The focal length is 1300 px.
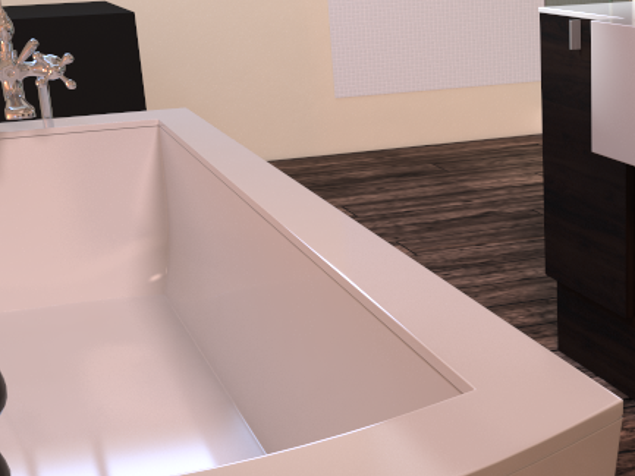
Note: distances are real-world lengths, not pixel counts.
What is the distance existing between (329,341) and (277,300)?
282mm

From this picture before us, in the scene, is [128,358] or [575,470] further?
[128,358]

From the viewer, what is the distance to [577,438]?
3.49 ft

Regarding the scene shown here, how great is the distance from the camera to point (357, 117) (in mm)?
6089

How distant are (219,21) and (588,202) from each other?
3.25 m

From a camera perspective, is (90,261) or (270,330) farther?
(90,261)

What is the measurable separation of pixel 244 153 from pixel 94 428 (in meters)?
0.59

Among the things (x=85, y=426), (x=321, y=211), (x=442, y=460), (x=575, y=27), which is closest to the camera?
(x=442, y=460)

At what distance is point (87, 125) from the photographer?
113 inches

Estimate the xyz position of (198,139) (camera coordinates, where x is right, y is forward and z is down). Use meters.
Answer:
(-0.23, 2.59, -0.19)

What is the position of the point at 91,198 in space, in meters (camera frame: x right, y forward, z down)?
(-0.48, 2.87, -0.08)

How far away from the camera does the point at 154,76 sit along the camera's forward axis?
580 centimetres

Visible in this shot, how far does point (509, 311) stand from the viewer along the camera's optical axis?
11.6 feet

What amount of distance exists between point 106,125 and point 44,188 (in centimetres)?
19

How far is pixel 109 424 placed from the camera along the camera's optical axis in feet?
7.03

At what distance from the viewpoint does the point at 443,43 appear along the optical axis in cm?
611

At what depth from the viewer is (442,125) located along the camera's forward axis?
621 cm

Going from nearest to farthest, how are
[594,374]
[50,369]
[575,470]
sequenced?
[575,470], [50,369], [594,374]

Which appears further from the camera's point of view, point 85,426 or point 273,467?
point 85,426

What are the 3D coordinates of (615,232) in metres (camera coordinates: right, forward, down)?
(0.64, 2.76, -0.01)

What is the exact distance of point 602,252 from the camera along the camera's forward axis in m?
2.83

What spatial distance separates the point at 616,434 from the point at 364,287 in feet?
1.48

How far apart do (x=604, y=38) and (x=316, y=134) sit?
358cm
